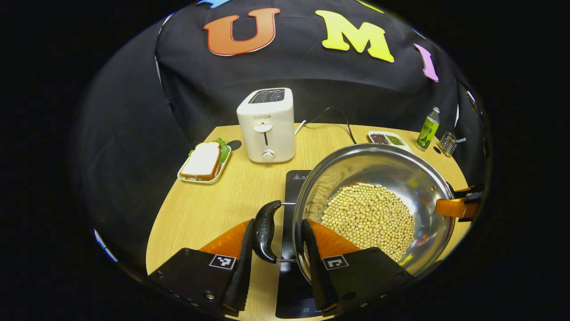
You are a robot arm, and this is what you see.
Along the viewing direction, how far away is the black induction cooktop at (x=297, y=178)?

Around 26.4 cm.

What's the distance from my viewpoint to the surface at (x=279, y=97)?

Roughly 30.0 cm.

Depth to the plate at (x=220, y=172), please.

Close to 32.1 cm.

